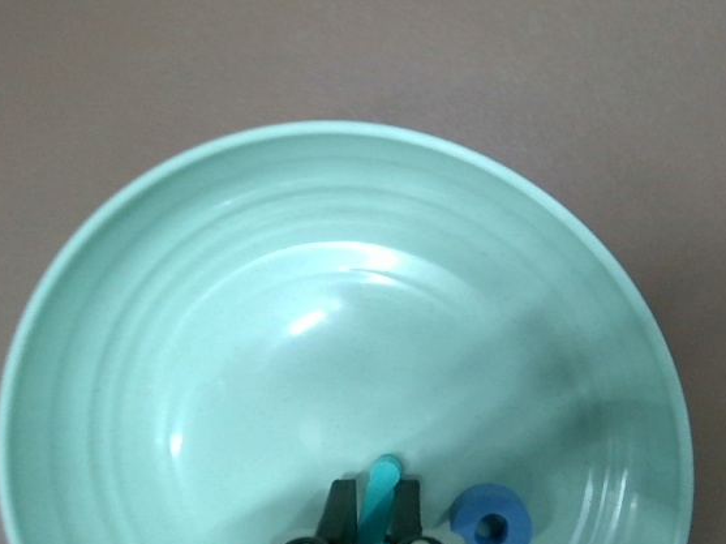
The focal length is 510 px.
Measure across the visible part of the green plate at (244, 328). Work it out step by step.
Actual size ≈ 18.6 cm
Edge pixels: (4, 374), (675, 374)
Apparent size = 675 − 4 = 671 px
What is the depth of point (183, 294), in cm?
15.8
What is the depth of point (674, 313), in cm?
15.6
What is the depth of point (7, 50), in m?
0.163
